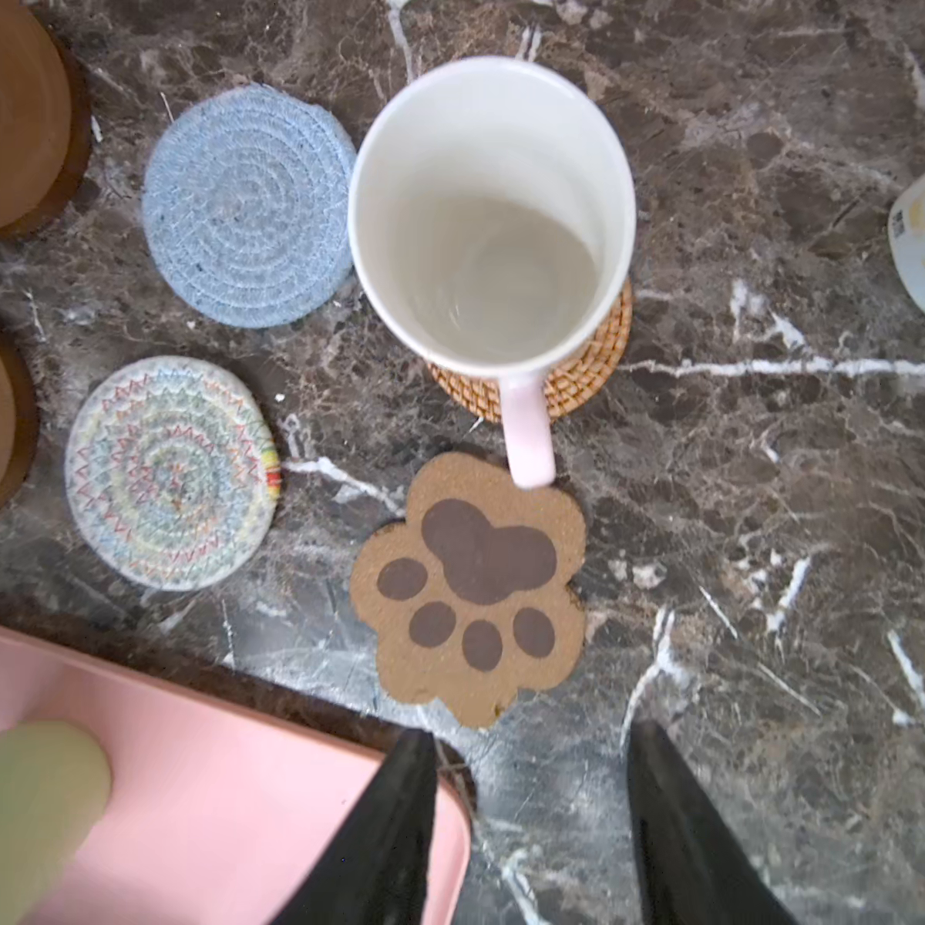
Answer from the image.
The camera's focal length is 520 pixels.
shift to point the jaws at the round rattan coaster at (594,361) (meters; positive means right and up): +0.029, +0.016
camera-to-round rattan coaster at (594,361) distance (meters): 0.249
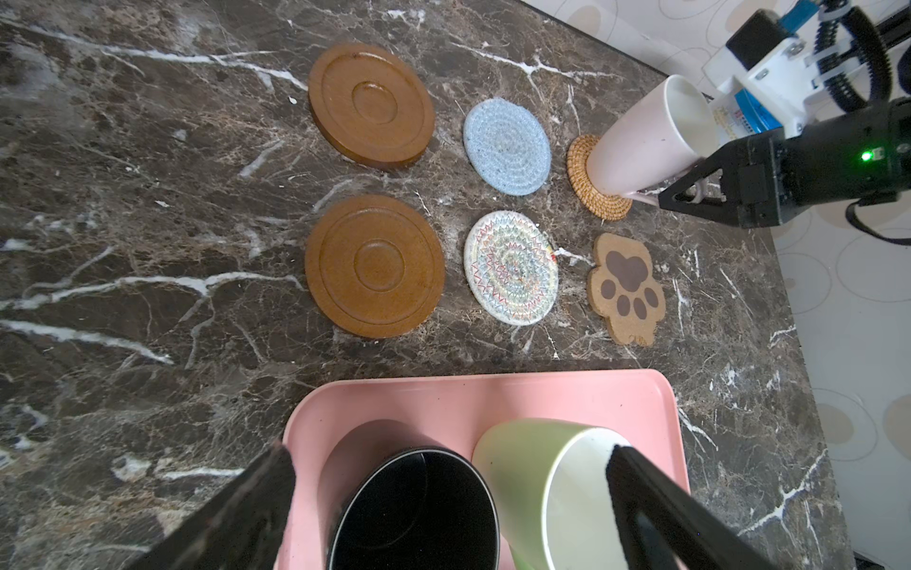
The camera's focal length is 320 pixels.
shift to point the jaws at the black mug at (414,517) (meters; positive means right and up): -0.026, -0.148
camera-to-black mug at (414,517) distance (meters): 0.223
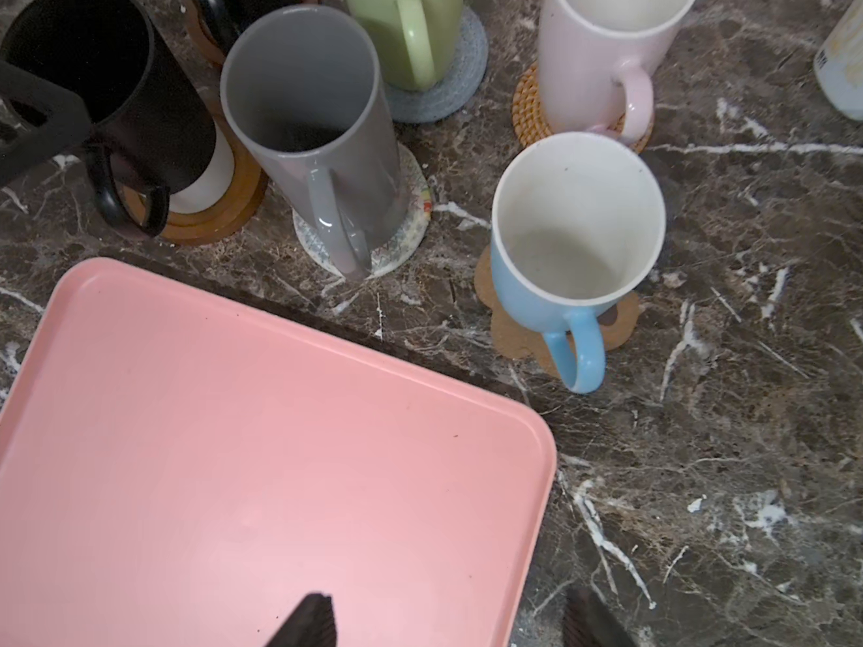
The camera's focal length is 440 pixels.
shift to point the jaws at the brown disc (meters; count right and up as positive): -0.167, +0.038
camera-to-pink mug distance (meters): 0.257
